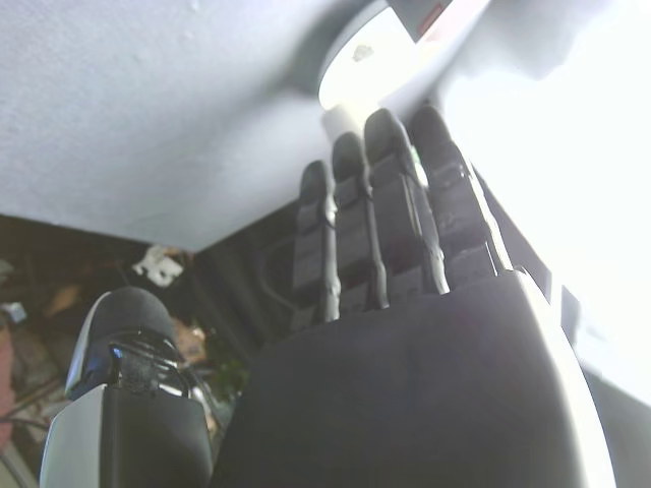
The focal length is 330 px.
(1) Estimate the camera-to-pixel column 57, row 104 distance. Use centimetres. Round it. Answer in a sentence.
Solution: The range from the camera to pixel column 57, row 104 is 22 centimetres.
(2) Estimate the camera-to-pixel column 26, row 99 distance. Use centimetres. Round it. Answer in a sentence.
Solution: The range from the camera to pixel column 26, row 99 is 20 centimetres.
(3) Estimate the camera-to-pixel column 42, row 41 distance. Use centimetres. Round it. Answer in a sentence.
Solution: The range from the camera to pixel column 42, row 41 is 18 centimetres.
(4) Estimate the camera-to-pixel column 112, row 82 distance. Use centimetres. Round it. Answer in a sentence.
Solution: The range from the camera to pixel column 112, row 82 is 23 centimetres.
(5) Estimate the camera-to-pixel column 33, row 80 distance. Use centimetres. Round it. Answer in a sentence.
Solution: The range from the camera to pixel column 33, row 80 is 20 centimetres.
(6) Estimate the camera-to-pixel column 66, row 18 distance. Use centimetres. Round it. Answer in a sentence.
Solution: The range from the camera to pixel column 66, row 18 is 18 centimetres.
